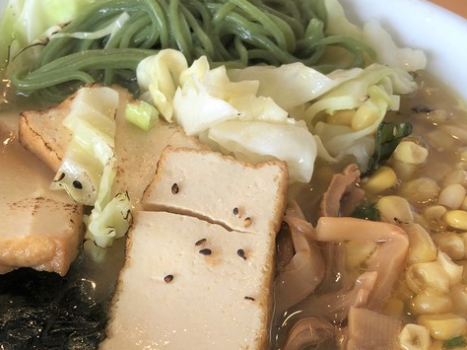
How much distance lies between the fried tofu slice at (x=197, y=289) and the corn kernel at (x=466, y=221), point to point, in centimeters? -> ~7.6 cm
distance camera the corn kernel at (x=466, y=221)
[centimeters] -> ~21.3 cm
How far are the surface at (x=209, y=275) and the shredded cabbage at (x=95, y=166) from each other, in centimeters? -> ~4.9 cm
